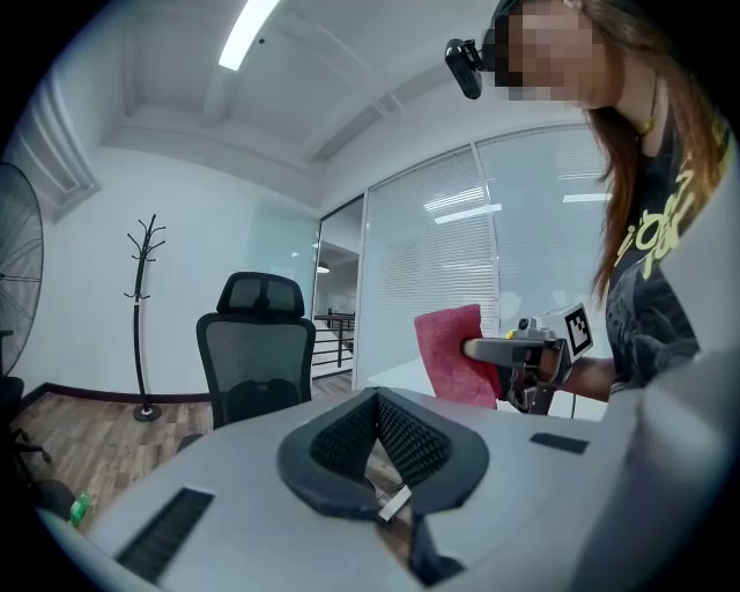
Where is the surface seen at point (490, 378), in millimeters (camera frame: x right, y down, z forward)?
(146, 99, 177)

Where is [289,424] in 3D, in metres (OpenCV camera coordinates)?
(-0.038, 0.059, 0.067)

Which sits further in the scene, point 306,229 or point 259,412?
point 306,229

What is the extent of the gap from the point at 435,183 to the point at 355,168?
1215 millimetres

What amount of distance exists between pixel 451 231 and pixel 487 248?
27.2 cm

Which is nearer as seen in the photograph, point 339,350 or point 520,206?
point 520,206

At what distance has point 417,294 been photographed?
1227 millimetres

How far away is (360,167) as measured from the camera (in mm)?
1819

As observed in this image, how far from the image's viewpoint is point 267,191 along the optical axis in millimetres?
1809

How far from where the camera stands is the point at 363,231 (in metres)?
1.642

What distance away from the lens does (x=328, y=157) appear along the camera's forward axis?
2.357 m

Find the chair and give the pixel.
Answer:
(257, 353)

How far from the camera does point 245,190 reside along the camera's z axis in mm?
1614

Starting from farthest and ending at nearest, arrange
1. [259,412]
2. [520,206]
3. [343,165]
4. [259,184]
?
[343,165]
[259,184]
[520,206]
[259,412]

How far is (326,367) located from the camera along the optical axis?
2.723 metres

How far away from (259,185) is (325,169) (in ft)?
3.770

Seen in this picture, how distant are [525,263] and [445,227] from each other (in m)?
0.570

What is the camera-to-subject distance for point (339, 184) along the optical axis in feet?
6.753
